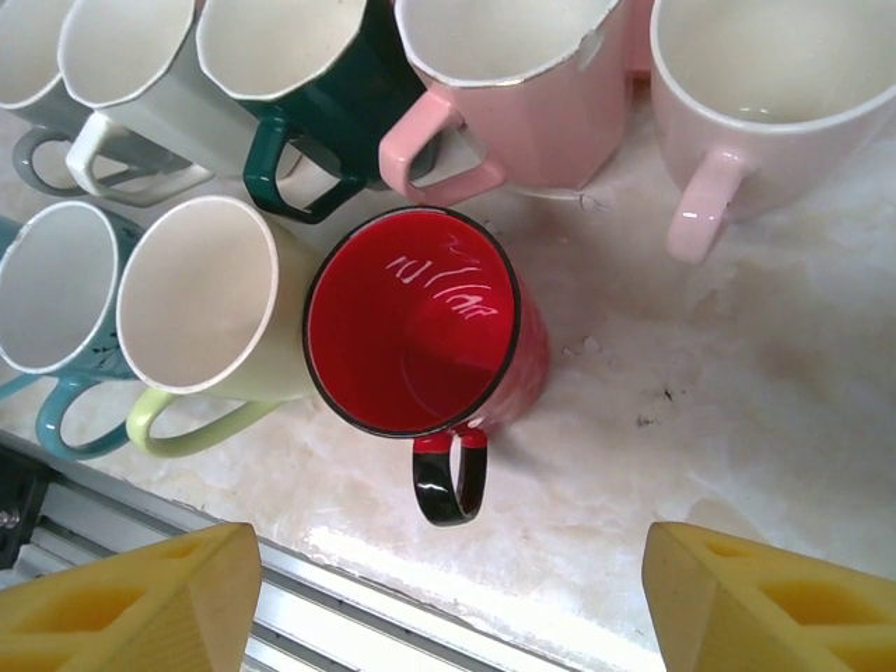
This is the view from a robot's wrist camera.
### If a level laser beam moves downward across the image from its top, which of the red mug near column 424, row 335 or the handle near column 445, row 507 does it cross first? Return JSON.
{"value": "the red mug"}

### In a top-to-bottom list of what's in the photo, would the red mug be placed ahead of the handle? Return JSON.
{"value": "yes"}

